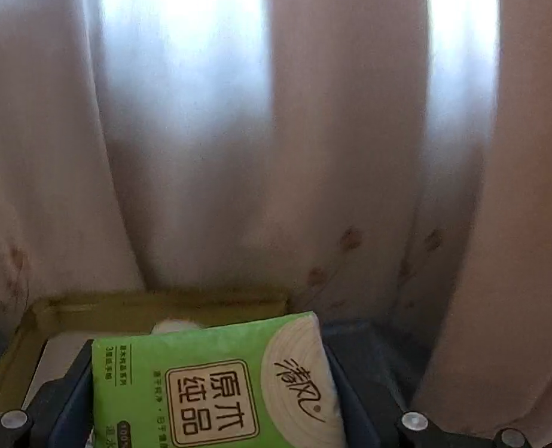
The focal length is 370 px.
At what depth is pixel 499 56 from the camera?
131 millimetres

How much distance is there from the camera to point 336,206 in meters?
0.229

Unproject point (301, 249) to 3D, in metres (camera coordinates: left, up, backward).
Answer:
(-0.017, -0.017, -0.248)

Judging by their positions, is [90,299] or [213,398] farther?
[90,299]

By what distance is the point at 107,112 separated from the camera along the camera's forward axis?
0.183 m

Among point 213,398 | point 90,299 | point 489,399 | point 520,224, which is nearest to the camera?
point 213,398

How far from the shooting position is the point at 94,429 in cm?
7.6

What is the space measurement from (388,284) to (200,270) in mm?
145

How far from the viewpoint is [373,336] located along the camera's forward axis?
291mm

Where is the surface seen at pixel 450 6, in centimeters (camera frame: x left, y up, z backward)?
(-10.6, 12.4, -16.8)

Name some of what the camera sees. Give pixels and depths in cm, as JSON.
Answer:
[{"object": "green tissue pack", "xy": [217, 407], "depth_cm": 8.4}, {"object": "gold-rimmed tray", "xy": [40, 317], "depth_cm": 23.3}]

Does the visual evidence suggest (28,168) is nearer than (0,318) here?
Yes

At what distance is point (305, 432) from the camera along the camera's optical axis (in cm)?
8.2

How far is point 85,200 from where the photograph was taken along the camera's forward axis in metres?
0.201

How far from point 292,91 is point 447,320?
159 millimetres

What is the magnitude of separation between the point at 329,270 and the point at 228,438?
187mm

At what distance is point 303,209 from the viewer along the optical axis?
23.0 cm

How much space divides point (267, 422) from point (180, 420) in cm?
2.2
